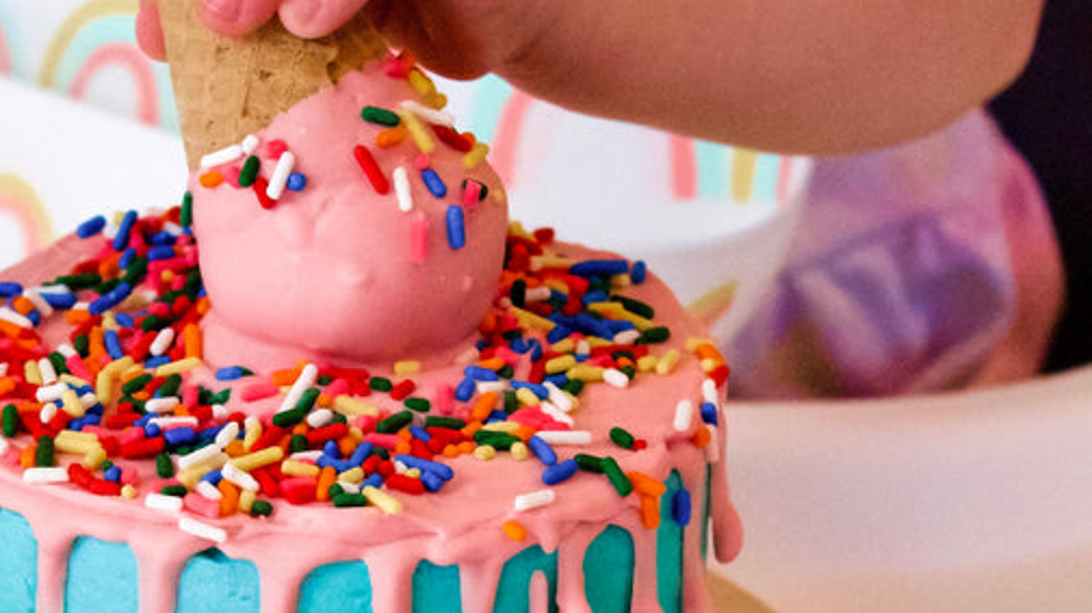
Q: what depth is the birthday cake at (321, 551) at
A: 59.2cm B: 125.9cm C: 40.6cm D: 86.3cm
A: C
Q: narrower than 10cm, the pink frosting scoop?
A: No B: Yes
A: B
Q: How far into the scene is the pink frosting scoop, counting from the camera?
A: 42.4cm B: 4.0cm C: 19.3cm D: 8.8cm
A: A
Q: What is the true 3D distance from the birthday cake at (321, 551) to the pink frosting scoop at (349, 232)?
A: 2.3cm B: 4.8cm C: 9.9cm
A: B
